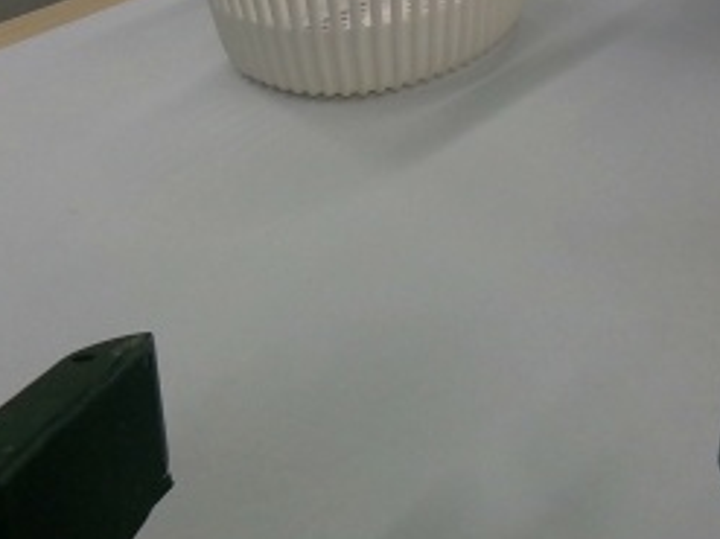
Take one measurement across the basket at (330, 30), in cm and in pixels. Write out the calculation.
Real size ≈ 12.5 cm
Edge pixels: (220, 30), (505, 30)
Size in the image = 505 - 220 = 285 px
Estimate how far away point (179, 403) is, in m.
0.172
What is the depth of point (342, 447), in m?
0.161
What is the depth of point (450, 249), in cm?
20.7
